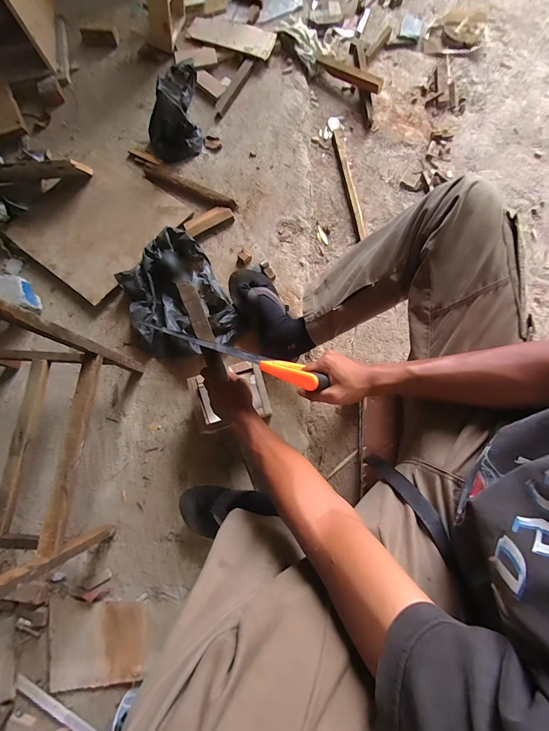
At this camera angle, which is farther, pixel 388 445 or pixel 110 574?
pixel 110 574

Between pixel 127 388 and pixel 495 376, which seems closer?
pixel 495 376

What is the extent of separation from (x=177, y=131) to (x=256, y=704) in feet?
3.676

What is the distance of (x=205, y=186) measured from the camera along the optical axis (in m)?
0.857

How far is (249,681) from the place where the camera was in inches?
8.24

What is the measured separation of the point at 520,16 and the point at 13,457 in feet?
6.607

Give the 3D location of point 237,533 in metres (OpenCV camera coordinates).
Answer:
(-0.053, 0.245, 0.429)

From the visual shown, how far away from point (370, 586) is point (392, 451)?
32.0cm

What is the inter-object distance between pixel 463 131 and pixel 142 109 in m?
1.015

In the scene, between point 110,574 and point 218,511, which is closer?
point 218,511

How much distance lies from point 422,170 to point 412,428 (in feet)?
2.781

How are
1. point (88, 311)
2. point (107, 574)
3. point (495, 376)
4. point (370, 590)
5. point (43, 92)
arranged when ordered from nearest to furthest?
1. point (370, 590)
2. point (495, 376)
3. point (107, 574)
4. point (88, 311)
5. point (43, 92)

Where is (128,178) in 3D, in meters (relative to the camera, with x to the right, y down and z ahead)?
(-0.426, -0.545, 0.858)

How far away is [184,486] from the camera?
700mm

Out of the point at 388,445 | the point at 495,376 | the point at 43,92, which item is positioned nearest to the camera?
the point at 495,376

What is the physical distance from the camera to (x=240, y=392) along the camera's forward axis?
54.7 cm

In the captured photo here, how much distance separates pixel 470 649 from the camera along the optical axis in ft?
0.594

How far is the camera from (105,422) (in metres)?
0.728

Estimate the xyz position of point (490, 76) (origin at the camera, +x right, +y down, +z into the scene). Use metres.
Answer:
(0.719, -0.965, 0.981)

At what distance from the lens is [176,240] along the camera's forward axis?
729 millimetres

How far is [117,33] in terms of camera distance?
952mm

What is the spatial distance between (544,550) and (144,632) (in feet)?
2.503

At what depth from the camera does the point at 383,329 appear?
0.806 meters
